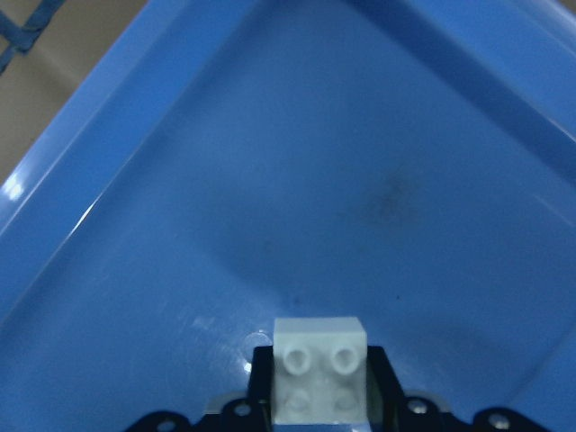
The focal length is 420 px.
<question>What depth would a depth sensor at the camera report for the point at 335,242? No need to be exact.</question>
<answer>203 mm</answer>
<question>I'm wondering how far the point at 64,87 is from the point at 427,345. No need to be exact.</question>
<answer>222 mm</answer>
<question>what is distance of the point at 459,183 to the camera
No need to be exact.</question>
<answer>199 mm</answer>
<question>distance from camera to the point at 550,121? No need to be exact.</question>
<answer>196 mm</answer>
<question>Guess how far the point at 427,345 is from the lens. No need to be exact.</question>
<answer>201 mm</answer>
